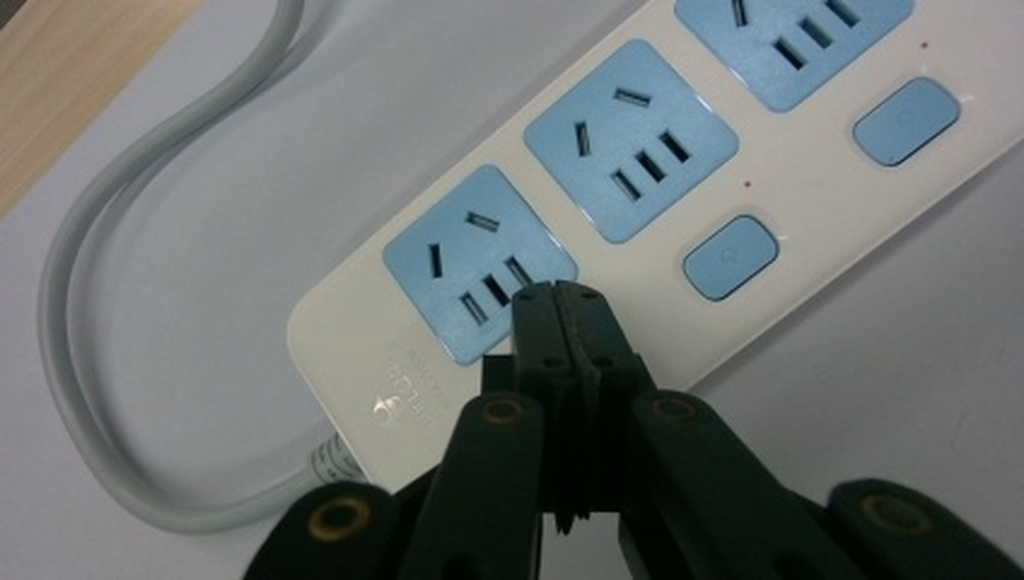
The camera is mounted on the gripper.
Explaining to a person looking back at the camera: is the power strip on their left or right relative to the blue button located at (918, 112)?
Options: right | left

right

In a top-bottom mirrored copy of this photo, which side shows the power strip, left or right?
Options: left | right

right

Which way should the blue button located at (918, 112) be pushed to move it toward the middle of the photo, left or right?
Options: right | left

left

